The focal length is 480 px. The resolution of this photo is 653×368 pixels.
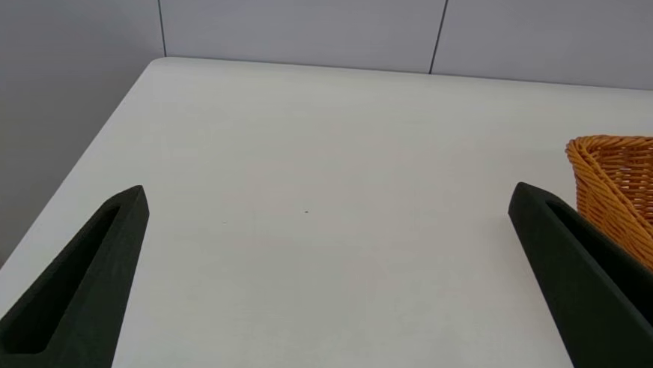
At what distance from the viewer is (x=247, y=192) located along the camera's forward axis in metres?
0.466

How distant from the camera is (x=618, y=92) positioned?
0.753m

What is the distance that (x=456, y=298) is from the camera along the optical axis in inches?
15.18

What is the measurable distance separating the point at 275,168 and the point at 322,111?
143mm

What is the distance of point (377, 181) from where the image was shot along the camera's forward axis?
0.505 m

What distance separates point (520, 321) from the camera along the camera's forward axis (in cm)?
37.2

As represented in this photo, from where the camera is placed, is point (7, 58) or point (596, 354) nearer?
point (596, 354)

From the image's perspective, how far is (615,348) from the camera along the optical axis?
85mm

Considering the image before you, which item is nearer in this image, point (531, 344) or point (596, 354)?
point (596, 354)

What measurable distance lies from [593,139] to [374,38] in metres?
0.358

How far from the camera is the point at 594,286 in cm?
9.2

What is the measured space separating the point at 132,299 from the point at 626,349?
33.3 cm

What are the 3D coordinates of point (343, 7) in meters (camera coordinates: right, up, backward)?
(0.021, 0.240, -0.680)

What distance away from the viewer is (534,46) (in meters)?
0.720

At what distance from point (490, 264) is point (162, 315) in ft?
0.900

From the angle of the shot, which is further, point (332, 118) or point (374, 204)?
point (332, 118)

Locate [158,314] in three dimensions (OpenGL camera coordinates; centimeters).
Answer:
(-12.3, -9.5, -34.0)
